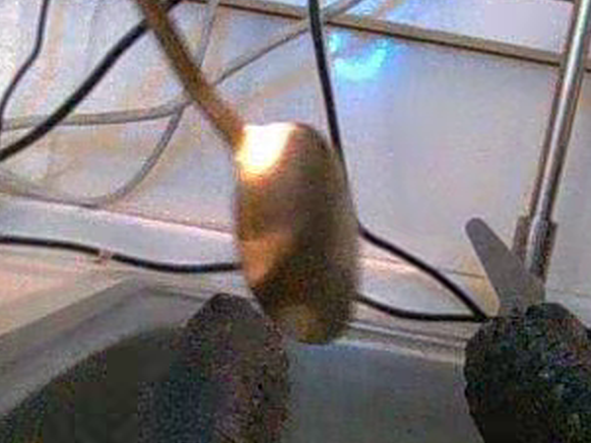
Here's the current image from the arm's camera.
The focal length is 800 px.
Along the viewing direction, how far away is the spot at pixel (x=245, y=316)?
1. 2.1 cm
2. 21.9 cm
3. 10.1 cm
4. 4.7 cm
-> 3
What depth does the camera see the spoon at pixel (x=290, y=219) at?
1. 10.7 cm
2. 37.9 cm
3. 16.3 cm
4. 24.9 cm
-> 3
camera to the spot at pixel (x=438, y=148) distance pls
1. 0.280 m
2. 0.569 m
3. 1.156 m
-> 2
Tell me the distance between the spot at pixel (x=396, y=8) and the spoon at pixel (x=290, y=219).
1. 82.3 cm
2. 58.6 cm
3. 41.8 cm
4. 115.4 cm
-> 3
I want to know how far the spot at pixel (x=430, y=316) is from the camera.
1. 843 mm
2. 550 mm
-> 2
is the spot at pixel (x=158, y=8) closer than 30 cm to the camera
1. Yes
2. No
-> 1
